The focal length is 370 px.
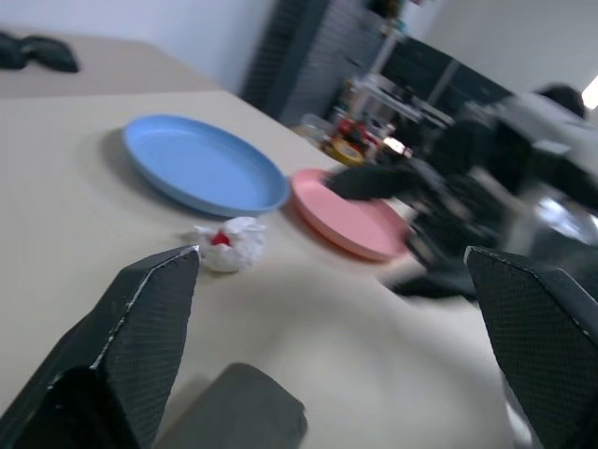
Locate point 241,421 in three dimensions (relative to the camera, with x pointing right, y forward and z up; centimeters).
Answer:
(-3.0, 19.0, -10.1)

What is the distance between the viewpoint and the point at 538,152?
196mm

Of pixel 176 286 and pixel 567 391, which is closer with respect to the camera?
pixel 567 391

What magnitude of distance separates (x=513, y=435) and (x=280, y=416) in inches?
9.90

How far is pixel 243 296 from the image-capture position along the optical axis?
1.031 feet

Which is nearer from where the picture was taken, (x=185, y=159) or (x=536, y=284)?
(x=536, y=284)

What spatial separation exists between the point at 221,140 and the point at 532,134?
0.393 m

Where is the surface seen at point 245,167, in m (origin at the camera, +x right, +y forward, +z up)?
(-0.072, 0.496, 0.078)

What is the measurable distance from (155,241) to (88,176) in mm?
100

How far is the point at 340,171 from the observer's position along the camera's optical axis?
237 mm

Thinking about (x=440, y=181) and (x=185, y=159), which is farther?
(x=185, y=159)

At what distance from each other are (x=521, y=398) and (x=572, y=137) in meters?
0.167

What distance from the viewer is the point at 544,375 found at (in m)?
0.070

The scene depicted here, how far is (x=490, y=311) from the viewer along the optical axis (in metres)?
0.089

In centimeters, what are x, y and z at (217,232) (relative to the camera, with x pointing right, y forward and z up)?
(-7.2, 32.7, -0.5)

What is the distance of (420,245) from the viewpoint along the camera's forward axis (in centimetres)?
26.5

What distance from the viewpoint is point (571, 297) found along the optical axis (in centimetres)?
6.8

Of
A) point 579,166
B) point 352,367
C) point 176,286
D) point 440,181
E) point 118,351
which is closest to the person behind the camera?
point 118,351

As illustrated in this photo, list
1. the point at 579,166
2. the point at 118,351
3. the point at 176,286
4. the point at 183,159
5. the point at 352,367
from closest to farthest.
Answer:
the point at 118,351 → the point at 176,286 → the point at 579,166 → the point at 352,367 → the point at 183,159

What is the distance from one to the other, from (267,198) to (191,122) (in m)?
0.156

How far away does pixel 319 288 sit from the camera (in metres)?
0.372

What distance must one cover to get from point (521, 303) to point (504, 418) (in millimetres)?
341

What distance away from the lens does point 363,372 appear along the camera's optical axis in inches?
12.04
